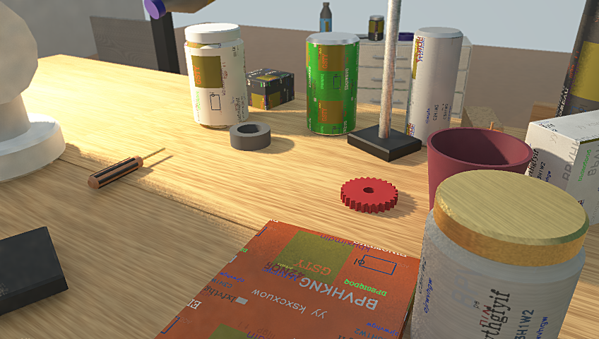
Tell me how far into the scene the can at (432, 80) sits, measured from the camera.
1) 19 inches 2) 57 inches 3) 27 inches 4) 40 inches
=> 1
The jar at (498, 258) vs the screwdriver at (118, 170), which is nearer the lens?
1) the screwdriver 2) the jar
=> 2
Camera distance of the spot at (367, 185)?
1) 8 inches 2) 11 inches 3) 17 inches
=> 3
